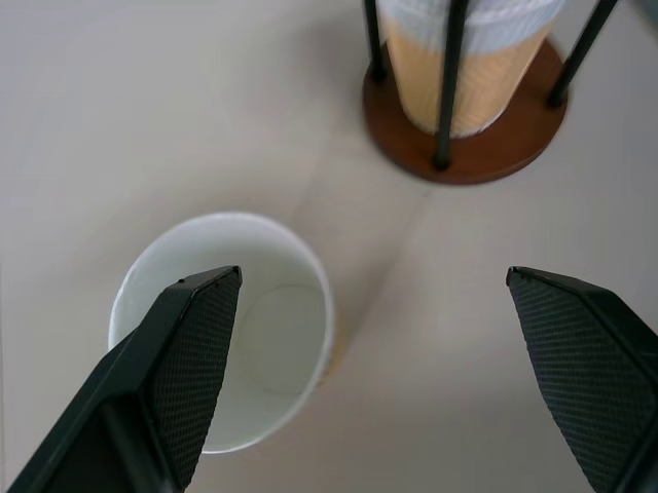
The depth of the point at column 491, row 41 is 142 millimeters.
Measured from the camera, the point at column 294, row 305 is 203 millimeters away.
The estimated depth of the point at column 151, row 262 from the camera is 137 millimeters.
The vector from the point at column 151, row 262 to the point at column 449, row 62 has a length of 125 millimeters.
Relative to the camera, the point at column 518, row 153 sits at a depth of 203 millimeters.
Measured from the camera, the point at column 449, row 62 is 143 millimeters away.
